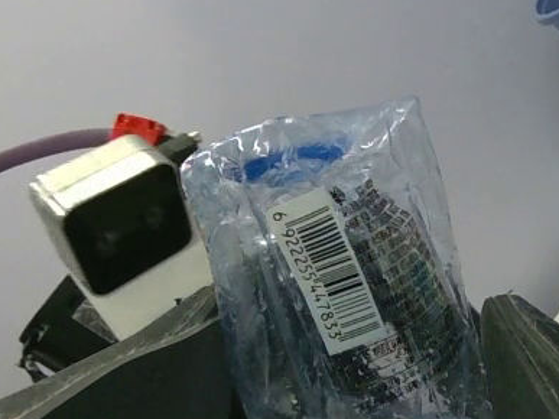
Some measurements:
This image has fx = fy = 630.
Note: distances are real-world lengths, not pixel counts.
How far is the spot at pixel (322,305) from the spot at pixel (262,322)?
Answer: 0.5 inches
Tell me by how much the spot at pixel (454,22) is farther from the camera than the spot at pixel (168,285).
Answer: 19.3 inches
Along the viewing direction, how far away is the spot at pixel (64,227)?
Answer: 8.1 inches
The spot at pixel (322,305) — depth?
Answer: 5.1 inches
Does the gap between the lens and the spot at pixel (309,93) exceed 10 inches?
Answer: Yes
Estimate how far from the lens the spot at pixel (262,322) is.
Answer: 5.3 inches
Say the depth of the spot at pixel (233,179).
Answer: 5.2 inches
